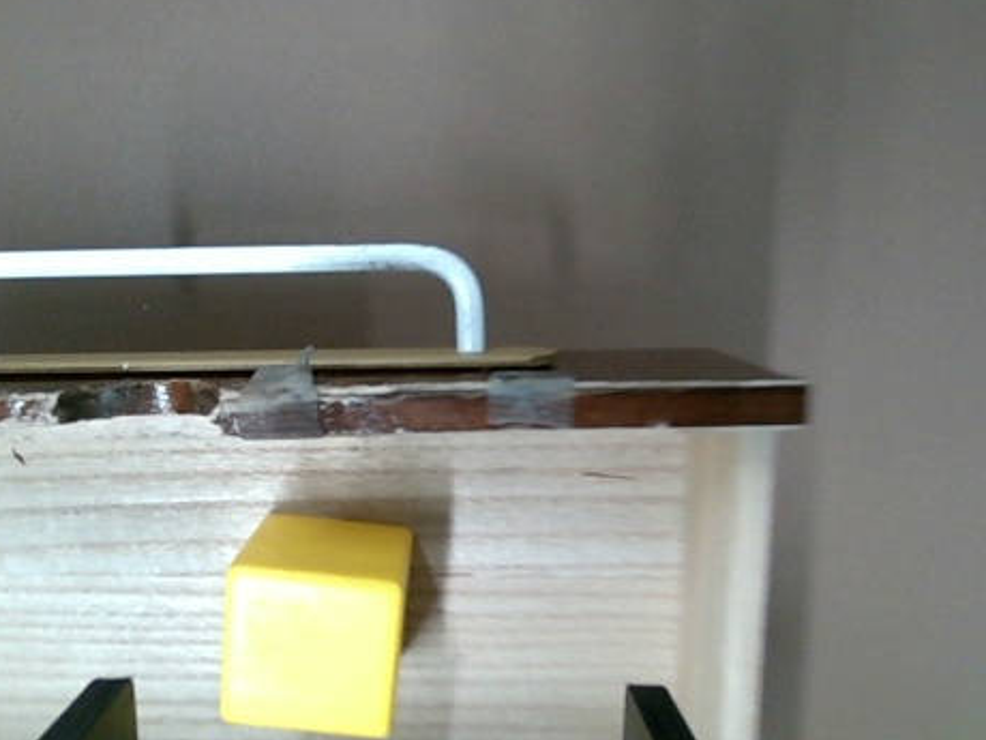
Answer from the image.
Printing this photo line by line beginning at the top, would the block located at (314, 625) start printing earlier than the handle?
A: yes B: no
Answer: B
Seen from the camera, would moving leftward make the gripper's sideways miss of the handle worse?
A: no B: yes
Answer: A
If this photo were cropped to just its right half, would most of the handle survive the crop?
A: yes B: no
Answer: B
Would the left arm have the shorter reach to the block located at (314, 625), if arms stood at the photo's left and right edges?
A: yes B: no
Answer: A
